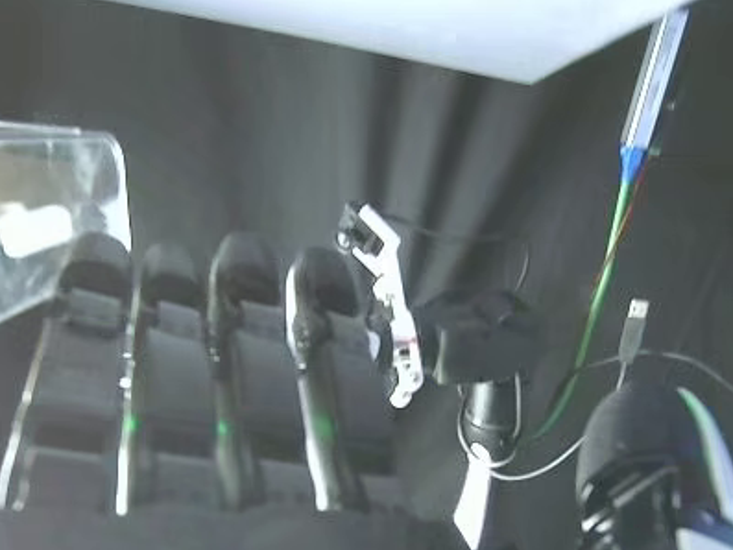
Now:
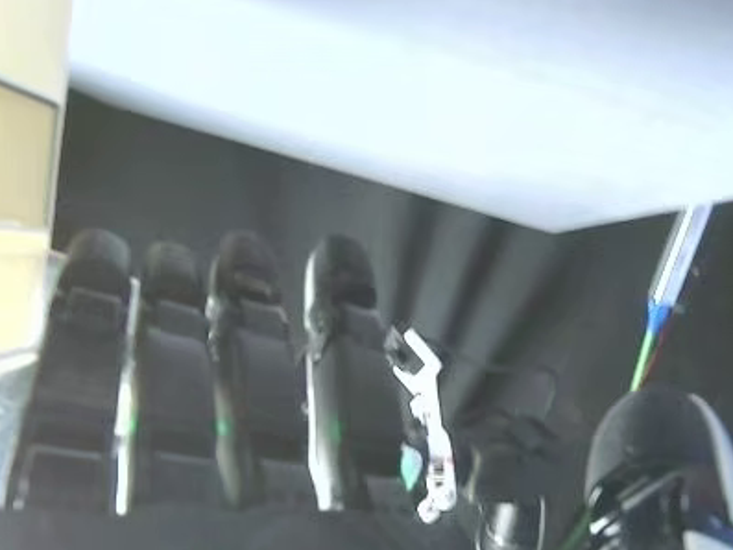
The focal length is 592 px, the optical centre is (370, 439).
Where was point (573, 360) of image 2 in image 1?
[563, 230]
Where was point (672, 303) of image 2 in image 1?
[646, 144]
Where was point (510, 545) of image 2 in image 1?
[489, 426]
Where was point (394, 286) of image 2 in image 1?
[363, 164]
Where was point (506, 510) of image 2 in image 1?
[482, 391]
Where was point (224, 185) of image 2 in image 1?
[173, 68]
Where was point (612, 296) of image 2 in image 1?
[602, 154]
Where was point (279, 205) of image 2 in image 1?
[234, 84]
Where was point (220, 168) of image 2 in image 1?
[166, 49]
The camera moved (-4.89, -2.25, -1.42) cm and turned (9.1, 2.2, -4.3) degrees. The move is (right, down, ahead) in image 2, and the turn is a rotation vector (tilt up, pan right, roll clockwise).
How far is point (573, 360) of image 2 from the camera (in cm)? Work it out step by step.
In image 1: (563, 230)
Lens distortion: small
With the camera's turn undone = (563, 230) rotated by (-9.1, -2.2, 4.3) degrees = (542, 346)
Disparity in x = 542 - 573 = -31 px
Pixels from centre = 542 - 370 = 172 px
Depth = (focal length * move right - pixels from centre * move ahead) / disparity = (592 * (-4.89) - 172 * (-1.42)) / (-31) = (-2894.88 - (-244.24)) / (-31) = -2650.64 / (-31) = 85.5 cm
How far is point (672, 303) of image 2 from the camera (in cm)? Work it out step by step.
In image 1: (646, 144)
Lens distortion: too large to triangulate
Estimated depth ≈ 49.2 cm
